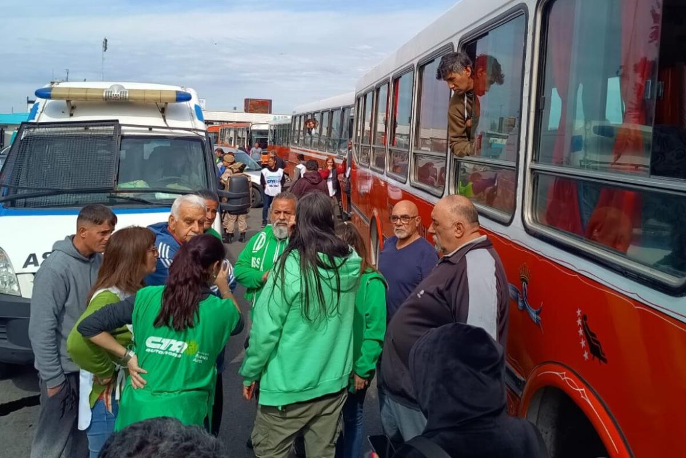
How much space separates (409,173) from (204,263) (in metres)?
3.60

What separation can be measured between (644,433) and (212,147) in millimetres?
5279

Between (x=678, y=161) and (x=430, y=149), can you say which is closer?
(x=678, y=161)

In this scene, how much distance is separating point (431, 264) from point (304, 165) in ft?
29.2

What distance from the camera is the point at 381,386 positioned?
380 centimetres

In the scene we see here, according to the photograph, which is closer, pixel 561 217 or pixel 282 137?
pixel 561 217

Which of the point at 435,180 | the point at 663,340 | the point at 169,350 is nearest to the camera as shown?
the point at 663,340

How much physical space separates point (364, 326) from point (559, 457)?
45.6 inches

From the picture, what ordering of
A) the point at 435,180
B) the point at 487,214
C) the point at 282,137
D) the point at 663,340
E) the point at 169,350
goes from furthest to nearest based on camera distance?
the point at 282,137 > the point at 435,180 > the point at 487,214 > the point at 169,350 > the point at 663,340

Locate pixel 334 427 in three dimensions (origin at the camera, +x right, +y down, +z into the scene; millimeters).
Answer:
(-42, 1018, 3338)

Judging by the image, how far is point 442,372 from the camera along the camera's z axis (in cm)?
190

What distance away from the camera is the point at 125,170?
19.8 feet

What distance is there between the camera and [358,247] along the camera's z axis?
3689 mm

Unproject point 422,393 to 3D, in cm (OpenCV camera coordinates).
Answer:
(24, 49, 196)

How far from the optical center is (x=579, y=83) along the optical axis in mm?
3027

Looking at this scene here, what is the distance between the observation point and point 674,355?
6.93ft

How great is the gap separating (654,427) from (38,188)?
16.9 ft

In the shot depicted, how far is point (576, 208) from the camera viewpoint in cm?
300

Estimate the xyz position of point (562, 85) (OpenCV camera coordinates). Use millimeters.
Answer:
(1081, -707, 3205)

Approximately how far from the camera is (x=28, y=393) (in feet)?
18.0

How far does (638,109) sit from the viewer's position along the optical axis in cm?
263

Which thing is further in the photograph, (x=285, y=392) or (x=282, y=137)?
(x=282, y=137)

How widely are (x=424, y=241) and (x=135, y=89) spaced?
396 centimetres
